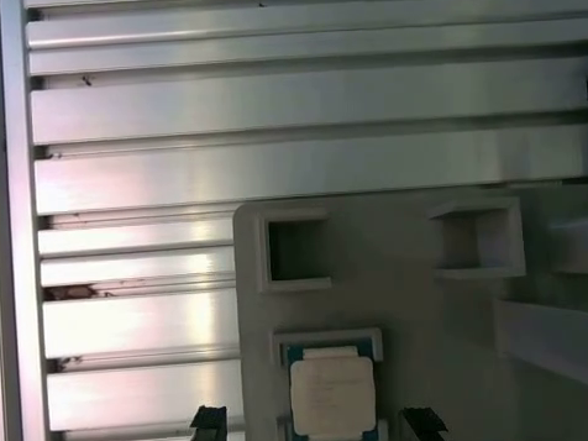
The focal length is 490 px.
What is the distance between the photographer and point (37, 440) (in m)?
0.26

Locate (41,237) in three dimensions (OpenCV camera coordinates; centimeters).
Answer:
(-14.1, 1.0, 26.8)

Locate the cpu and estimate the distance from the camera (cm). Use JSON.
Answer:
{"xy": [332, 395], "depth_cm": 24.8}

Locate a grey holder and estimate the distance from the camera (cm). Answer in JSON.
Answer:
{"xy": [410, 316], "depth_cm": 26.7}

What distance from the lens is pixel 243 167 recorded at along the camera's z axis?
0.903ft

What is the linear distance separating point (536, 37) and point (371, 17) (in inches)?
3.84

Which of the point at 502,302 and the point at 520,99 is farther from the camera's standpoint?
the point at 520,99

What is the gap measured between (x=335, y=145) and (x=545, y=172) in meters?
0.12

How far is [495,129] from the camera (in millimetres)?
284

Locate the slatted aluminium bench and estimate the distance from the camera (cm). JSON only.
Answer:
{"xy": [261, 95], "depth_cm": 27.9}

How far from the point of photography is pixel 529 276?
27.2 centimetres

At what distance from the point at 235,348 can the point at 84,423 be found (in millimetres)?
92

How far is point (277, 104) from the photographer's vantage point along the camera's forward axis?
0.916 feet

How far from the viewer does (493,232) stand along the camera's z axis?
0.25 m

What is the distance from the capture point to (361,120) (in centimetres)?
28.1

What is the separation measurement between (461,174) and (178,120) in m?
0.16

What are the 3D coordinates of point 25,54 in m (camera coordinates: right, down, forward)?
(-0.153, -0.094, 0.276)

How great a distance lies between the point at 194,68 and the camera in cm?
27.9
